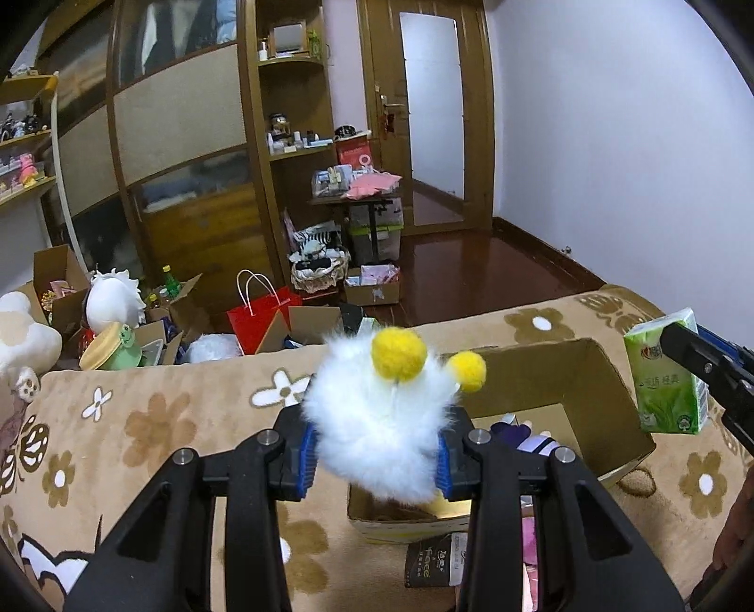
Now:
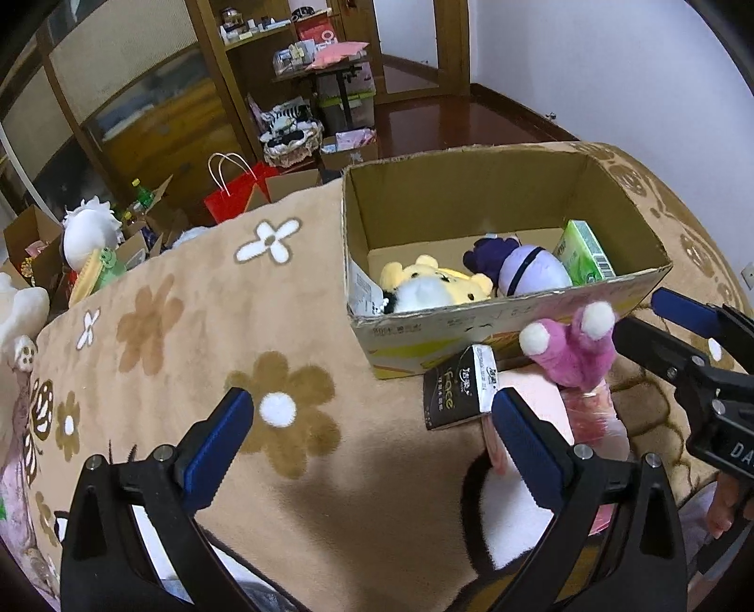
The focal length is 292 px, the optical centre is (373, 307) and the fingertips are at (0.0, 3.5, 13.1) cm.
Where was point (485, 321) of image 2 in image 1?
[464, 522]
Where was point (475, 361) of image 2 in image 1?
[452, 547]
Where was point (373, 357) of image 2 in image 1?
[366, 534]
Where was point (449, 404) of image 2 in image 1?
[426, 574]
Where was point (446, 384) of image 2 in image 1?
[425, 558]
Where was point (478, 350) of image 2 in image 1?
[456, 537]
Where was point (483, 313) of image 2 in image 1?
[462, 520]
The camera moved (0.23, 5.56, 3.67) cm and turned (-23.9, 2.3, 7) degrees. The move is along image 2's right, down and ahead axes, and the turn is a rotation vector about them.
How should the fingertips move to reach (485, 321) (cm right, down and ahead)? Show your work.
In image 1: (464, 522)
Lens distortion: too large to triangulate
Depth ≈ 15.5 cm
Right of the camera ≈ 6.3 cm
Down from the camera ≈ 0.8 cm
From the fingertips = (right, down, depth) − fingertips = (6.3, 0.8, 15.5) − (0.0, 3.5, 13.1) = (6.3, -2.7, 2.4) cm
Between the fingers? no
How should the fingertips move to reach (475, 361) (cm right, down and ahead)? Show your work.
In image 1: (452, 547)
Lens distortion: too large to triangulate
Depth ≈ 17.2 cm
Right of the camera ≈ 6.4 cm
Down from the camera ≈ 3.4 cm
From the fingertips = (right, down, depth) − fingertips = (6.4, 3.4, 17.2) − (0.0, 3.5, 13.1) = (6.4, -0.1, 4.1) cm
Between the fingers? no
